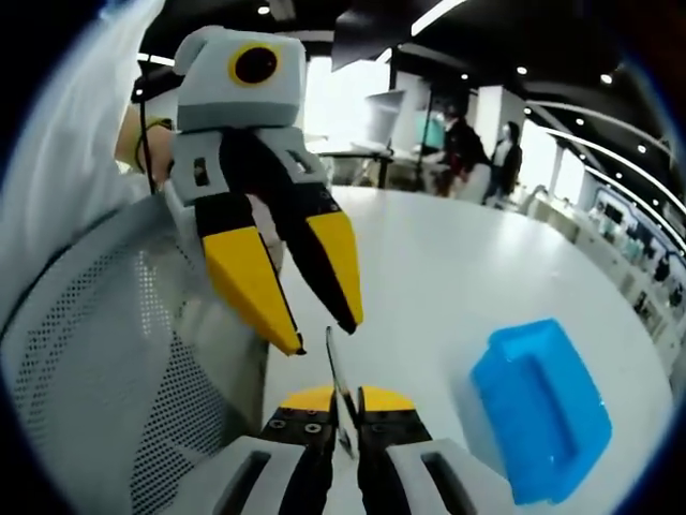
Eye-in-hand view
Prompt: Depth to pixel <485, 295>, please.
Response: 29 cm from the camera.

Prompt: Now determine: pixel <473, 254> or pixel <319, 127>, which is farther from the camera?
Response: I think pixel <319, 127>.

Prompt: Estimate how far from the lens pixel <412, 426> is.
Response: The depth is 6 cm.

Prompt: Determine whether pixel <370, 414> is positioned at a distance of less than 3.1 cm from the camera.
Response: No.

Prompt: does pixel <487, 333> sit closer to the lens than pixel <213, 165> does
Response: No.

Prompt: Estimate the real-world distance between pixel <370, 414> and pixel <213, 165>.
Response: My estimate is 13 cm.

